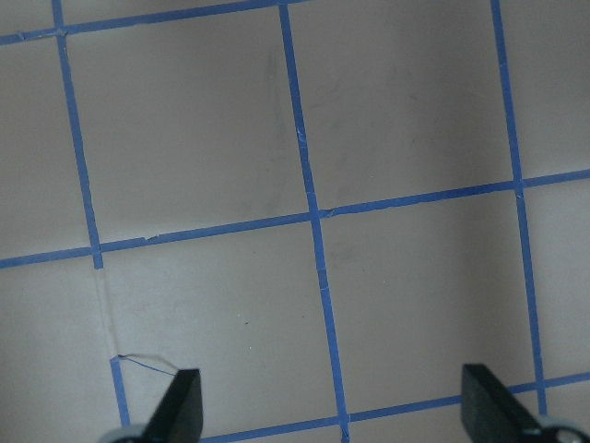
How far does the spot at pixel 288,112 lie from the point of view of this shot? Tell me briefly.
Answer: Somewhere near 47.7 centimetres.
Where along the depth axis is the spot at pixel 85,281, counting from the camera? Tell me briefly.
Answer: Approximately 47.8 centimetres.
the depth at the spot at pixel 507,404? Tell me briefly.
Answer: Estimated at 11.7 centimetres.
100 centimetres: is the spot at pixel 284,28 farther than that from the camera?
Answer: no
